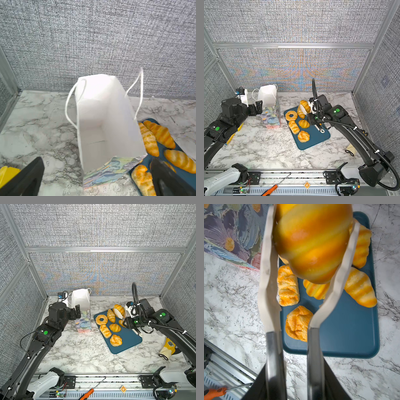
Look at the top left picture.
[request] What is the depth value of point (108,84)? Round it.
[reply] around 34 cm
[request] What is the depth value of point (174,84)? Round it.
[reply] around 69 cm
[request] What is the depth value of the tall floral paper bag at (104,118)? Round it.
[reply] around 45 cm
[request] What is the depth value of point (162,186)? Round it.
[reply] around 7 cm
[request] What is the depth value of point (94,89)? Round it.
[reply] around 34 cm
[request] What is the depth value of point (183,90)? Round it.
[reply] around 72 cm
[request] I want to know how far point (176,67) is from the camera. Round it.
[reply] around 61 cm
